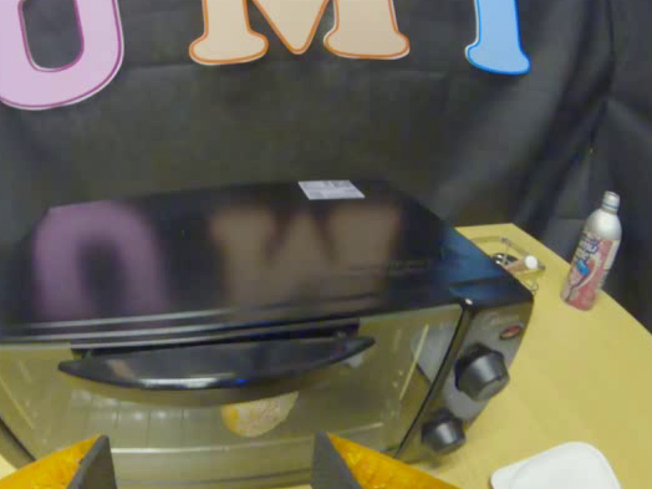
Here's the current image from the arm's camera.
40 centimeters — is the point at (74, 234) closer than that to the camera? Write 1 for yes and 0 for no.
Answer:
1
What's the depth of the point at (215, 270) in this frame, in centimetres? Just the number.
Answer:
21.5
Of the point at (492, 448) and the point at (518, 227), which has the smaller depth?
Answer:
point at (492, 448)
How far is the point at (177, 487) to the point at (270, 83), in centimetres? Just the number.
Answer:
60.4
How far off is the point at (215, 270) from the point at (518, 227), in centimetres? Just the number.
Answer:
80.3
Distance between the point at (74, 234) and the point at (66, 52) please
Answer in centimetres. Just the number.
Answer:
46.0
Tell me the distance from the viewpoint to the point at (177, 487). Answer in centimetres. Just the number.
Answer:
23.7
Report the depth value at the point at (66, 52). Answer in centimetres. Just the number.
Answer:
47.5
